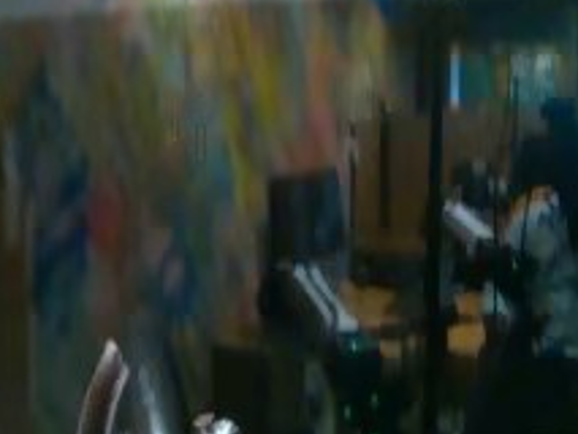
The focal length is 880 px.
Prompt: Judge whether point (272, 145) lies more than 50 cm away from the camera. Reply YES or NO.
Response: YES

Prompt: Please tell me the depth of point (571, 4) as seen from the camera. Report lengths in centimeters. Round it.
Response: 63

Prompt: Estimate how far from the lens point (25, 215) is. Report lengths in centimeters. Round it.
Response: 76

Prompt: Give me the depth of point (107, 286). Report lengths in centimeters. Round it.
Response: 75

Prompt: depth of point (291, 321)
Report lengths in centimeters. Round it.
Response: 71

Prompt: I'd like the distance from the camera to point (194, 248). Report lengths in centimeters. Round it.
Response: 72

